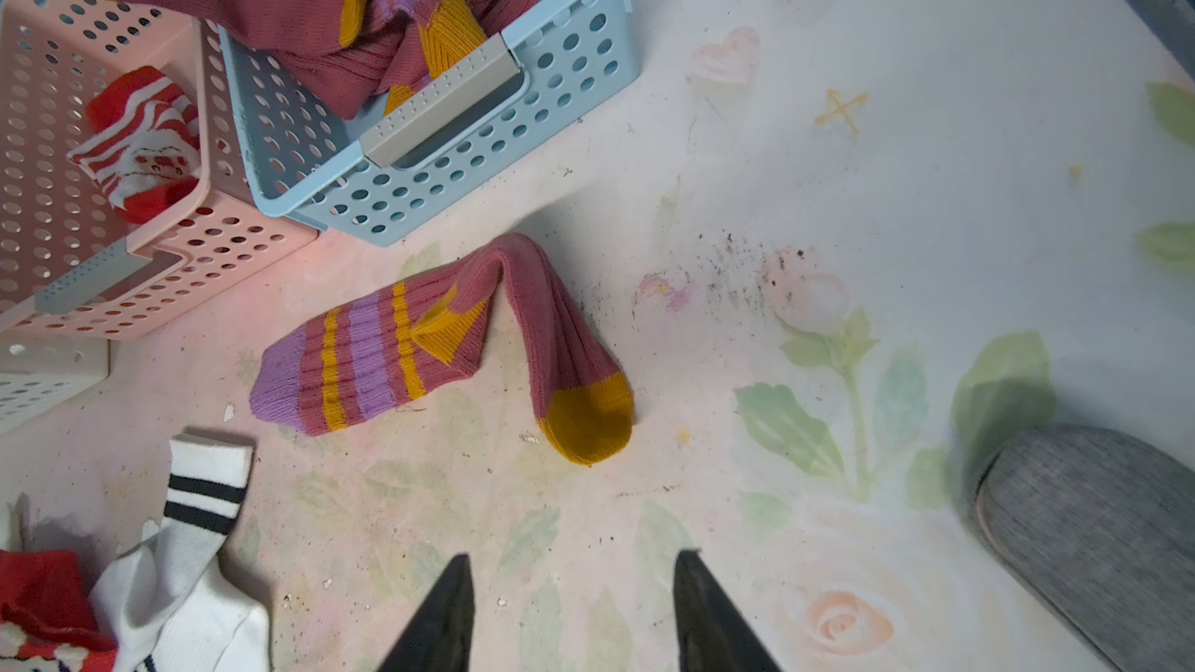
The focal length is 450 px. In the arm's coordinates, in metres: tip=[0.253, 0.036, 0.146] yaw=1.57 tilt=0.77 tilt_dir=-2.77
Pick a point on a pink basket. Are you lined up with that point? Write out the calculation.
Pink basket: at (222, 240)
Where the gripper would land, going straight down: (655, 490)
Error right in the picture ≈ -0.262 m
Error up in the picture ≈ 0.137 m
Picture right, in the arm's axes = (cos(yaw), sin(yaw)) = (cos(1.57), sin(1.57)) = (0.001, 1.000)
Picture up, in the arm's axes = (-sin(yaw), cos(yaw)) = (-1.000, 0.001)
Move = error right · picture right + error up · picture up = -0.262 · (0.001, 1.000) + 0.137 · (-1.000, 0.001) = (-0.137, -0.262) m
Goal = tip + move = (0.253, 0.036) + (-0.137, -0.262) = (0.116, -0.226) m
Length of the move = √((-0.137)² + (-0.262)²) = 0.296 m
Lined up (within 0.02 m)? 0.296 ≥ 0.02, so no
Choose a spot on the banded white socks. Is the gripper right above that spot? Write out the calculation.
Banded white socks: at (201, 508)
Where the gripper would land, going straight down: (655, 490)
Error right in the picture ≈ -0.308 m
Error up in the picture ≈ -0.023 m
Picture right, in the arm's axes = (cos(yaw), sin(yaw)) = (cos(1.57), sin(1.57)) = (0.001, 1.000)
Picture up, in the arm's axes = (-sin(yaw), cos(yaw)) = (-1.000, 0.001)
Move = error right · picture right + error up · picture up = -0.308 · (0.001, 1.000) + (-0.023) · (-1.000, 0.001) = (0.023, -0.308) m
Goal = tip + move = (0.253, 0.036) + (0.023, -0.308) = (0.276, -0.272) m
Length of the move = √(0.023² + (-0.308)²) = 0.309 m
Lined up (within 0.02 m)? 0.309 ≥ 0.02, so no
